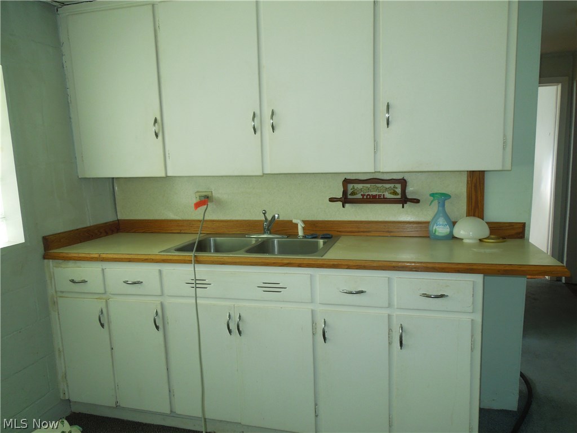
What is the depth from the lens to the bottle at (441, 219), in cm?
222.9
